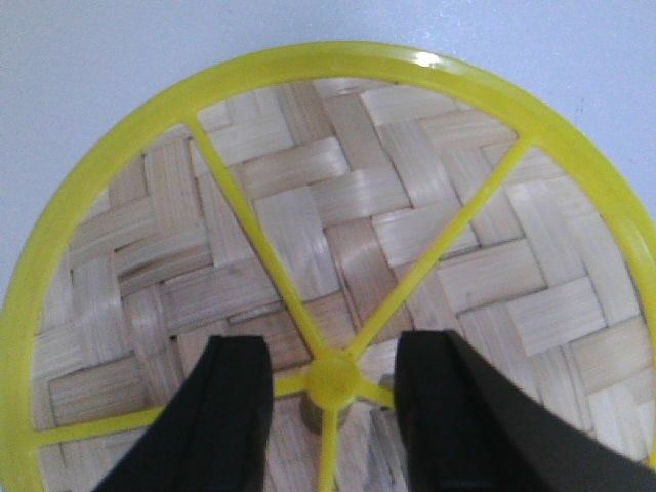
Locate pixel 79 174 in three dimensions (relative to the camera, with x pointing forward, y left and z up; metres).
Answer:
(0.163, 0.079, 0.019)

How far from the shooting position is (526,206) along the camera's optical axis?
0.160 meters

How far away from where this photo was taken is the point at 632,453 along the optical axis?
142 millimetres

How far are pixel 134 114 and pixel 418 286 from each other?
0.107 m

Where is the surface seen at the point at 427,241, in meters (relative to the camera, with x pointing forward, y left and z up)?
(0.153, -0.031, -0.002)

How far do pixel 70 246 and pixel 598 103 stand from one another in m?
0.299

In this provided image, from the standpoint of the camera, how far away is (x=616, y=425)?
144 millimetres

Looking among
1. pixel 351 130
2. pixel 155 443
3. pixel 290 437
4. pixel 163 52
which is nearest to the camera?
pixel 155 443

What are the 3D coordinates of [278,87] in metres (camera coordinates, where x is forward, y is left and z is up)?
(0.171, 0.016, 0.049)

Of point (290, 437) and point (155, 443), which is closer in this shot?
point (155, 443)

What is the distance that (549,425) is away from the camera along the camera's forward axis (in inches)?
3.03

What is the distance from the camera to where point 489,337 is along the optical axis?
148mm

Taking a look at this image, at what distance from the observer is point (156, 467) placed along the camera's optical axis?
7.3cm

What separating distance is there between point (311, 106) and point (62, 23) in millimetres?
240

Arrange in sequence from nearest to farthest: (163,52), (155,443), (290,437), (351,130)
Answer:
(155,443) → (290,437) → (351,130) → (163,52)

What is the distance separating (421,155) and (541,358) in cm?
7.1

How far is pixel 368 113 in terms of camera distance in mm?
167

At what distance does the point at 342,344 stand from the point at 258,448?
0.057 m

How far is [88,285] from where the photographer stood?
154 millimetres

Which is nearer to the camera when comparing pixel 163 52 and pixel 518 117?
pixel 518 117

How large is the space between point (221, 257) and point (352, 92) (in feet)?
0.231

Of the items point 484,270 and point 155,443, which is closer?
point 155,443

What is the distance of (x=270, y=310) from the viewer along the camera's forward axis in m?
0.145
